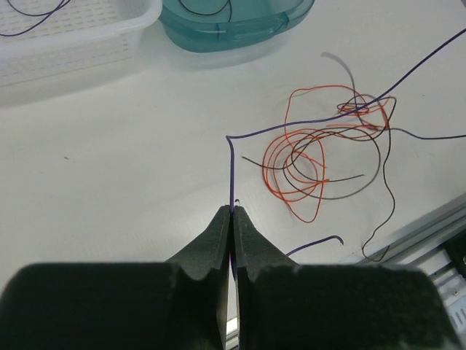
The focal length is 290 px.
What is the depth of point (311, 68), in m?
0.474
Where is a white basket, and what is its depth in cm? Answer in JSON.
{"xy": [89, 33], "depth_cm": 29.9}
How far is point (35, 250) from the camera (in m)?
0.334
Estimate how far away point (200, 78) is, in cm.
42.9
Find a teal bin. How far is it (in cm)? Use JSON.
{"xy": [201, 25], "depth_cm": 35.3}
